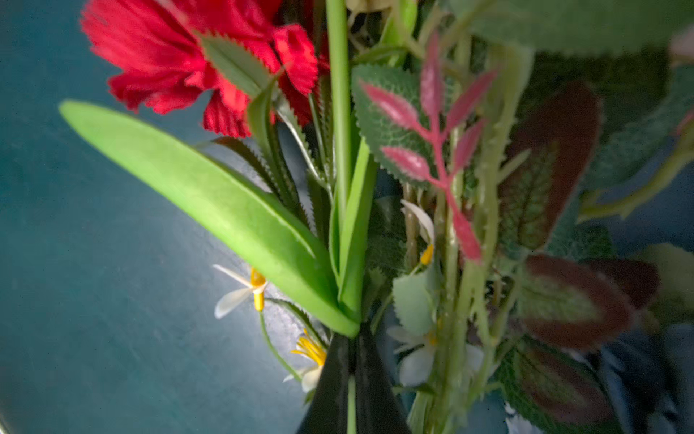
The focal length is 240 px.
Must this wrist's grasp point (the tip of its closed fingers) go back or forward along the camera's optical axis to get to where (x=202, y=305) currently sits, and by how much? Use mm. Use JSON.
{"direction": "forward", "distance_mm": 33}

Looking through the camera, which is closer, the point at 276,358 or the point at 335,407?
the point at 335,407

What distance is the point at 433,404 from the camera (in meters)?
0.090

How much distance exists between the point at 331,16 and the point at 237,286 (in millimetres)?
117

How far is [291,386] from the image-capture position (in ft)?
0.431

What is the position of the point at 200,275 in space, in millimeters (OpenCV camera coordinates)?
(-76, 33, 126)

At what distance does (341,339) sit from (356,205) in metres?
0.045

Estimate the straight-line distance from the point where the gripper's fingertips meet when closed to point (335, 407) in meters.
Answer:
0.030

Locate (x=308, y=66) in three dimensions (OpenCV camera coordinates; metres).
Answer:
(-0.013, -0.043, 0.080)

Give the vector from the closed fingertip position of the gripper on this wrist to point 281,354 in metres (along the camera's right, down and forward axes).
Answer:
(-0.035, 0.022, 0.034)

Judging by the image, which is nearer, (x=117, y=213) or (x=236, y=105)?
(x=236, y=105)

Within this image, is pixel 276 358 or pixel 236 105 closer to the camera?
pixel 236 105

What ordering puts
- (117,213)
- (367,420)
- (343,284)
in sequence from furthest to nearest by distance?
(117,213), (343,284), (367,420)

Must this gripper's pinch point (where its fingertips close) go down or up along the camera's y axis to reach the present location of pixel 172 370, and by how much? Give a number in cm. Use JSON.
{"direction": "down", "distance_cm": 3.5}

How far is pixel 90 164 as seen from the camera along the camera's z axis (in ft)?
0.398

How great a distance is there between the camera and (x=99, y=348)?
0.138 m

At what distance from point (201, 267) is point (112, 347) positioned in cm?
7.3

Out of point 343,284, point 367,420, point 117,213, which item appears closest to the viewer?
point 367,420

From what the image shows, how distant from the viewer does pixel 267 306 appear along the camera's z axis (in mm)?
126

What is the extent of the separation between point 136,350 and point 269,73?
15.8 cm

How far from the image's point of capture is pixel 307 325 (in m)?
0.117

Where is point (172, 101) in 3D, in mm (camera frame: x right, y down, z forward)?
(-62, -35, 86)

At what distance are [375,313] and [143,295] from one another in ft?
0.406

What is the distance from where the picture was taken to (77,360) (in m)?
0.140

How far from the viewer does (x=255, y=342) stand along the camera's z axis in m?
0.129

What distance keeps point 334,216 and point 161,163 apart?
0.166ft

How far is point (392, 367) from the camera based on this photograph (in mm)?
118
